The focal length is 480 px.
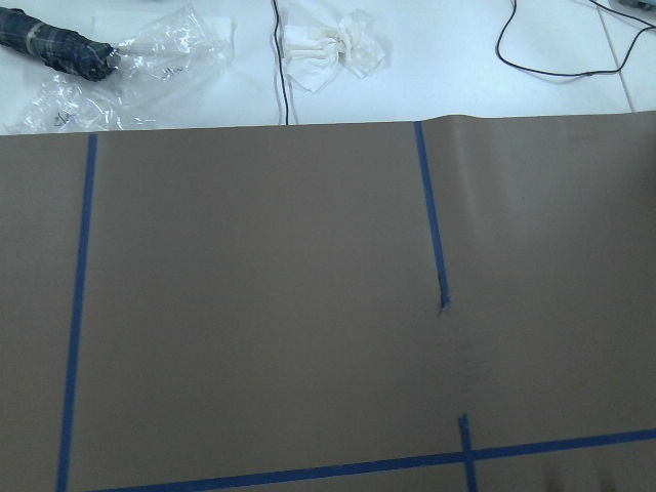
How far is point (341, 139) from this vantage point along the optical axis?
597 millimetres

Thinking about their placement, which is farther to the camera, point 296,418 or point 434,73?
point 434,73

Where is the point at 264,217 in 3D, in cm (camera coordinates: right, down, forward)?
(-7.4, -3.6, 55.7)

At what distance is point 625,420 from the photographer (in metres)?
0.523

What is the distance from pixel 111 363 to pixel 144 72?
17.33 inches

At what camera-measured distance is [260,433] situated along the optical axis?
1.591 feet

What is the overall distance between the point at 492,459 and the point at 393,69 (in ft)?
1.898

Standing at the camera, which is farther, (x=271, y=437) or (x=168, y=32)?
(x=168, y=32)

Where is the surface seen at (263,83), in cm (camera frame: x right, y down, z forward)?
(-9.9, -25.3, 73.0)

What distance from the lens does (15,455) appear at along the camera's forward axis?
1.501 ft

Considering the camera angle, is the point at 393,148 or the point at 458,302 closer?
the point at 458,302

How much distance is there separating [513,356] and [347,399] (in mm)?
192

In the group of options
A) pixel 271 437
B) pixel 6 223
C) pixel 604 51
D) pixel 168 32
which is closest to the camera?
pixel 271 437

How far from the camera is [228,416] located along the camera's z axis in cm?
48.7

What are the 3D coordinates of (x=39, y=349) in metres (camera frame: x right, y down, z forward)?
(-0.297, 0.103, 0.489)

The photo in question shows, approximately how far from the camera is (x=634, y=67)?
31.95 inches

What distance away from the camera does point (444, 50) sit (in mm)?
786

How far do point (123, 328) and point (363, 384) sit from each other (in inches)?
10.28

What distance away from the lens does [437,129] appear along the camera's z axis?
2.013 ft

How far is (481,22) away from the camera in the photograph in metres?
0.814

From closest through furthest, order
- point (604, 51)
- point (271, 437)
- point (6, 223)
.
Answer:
point (271, 437) < point (6, 223) < point (604, 51)

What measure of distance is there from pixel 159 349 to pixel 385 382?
242 millimetres

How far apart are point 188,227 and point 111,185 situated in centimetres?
10.3
